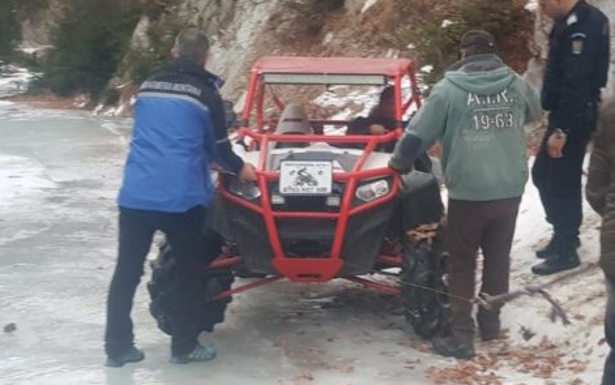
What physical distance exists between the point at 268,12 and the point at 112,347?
2258 cm

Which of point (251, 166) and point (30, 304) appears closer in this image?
point (251, 166)

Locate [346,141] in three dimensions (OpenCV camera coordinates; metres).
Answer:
(0.27, -0.35, 7.13)

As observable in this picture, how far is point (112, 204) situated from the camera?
38.8 ft

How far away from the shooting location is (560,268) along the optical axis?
24.0 feet

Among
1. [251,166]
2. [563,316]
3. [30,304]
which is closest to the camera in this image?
[563,316]

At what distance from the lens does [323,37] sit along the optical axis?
900 inches

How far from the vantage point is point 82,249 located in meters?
9.60

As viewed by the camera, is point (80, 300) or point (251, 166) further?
point (80, 300)

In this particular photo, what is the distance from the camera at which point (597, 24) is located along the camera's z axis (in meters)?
6.82

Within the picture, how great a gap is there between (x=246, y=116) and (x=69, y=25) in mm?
35714

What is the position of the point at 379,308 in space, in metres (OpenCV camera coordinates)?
(0.53, 0.86, 7.71)

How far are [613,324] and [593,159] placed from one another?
25.9 inches

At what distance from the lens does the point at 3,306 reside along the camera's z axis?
7.82 metres

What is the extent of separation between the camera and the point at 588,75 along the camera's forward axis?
22.6 ft

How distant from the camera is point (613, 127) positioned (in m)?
3.93

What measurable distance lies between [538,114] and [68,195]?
23.2 feet

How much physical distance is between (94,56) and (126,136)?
18809 millimetres

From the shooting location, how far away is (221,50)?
1164 inches

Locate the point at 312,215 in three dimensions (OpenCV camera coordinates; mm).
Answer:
(37, 142, 6337)

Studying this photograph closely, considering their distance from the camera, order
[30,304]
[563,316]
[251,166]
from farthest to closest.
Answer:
[30,304] > [251,166] > [563,316]

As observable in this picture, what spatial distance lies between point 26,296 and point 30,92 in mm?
40847
